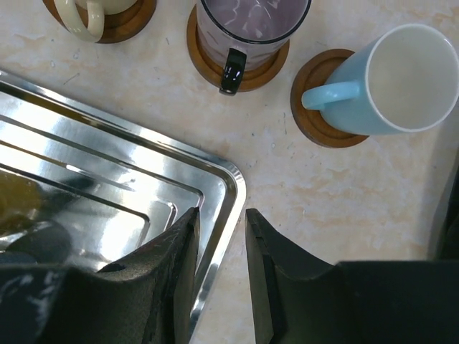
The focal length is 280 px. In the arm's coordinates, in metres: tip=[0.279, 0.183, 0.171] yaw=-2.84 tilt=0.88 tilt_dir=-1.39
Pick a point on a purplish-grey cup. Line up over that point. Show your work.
Purplish-grey cup: pixel (247, 21)
Going straight down, the gripper lands at: (203, 192)
Error right in the picture ≈ 0.044 m
Error up in the picture ≈ 0.178 m
Picture right, in the arm's axes = (cos(yaw), sin(yaw)) = (cos(-2.84), sin(-2.84)) = (-0.955, -0.297)
Picture up, in the arm's axes = (-sin(yaw), cos(yaw)) = (0.297, -0.955)
Move = error right × picture right + error up × picture up = 0.044 × (-0.955, -0.297) + 0.178 × (0.297, -0.955) = (0.011, -0.183) m
Goal = tip + move = (0.279, 0.183) + (0.011, -0.183) = (0.290, 0.000) m
Distance to move = √(0.011² + (-0.183)²) = 0.183 m
Lined up already (within 0.02 m)? 0.183 ≥ 0.02, so no
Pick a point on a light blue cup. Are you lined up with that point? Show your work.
Light blue cup: pixel (391, 86)
Going straight down, the gripper lands at: (203, 192)
Error right in the picture ≈ 0.182 m
Error up in the picture ≈ 0.108 m
Picture right, in the arm's axes = (cos(yaw), sin(yaw)) = (cos(-2.84), sin(-2.84)) = (-0.955, -0.297)
Picture up, in the arm's axes = (-sin(yaw), cos(yaw)) = (0.297, -0.955)
Move = error right × picture right + error up × picture up = 0.182 × (-0.955, -0.297) + 0.108 × (0.297, -0.955) = (-0.142, -0.157) m
Goal = tip + move = (0.279, 0.183) + (-0.142, -0.157) = (0.137, 0.026) m
Distance to move = √((-0.142)² + (-0.157)²) = 0.212 m
Lined up (within 0.02 m)? 0.212 ≥ 0.02, so no
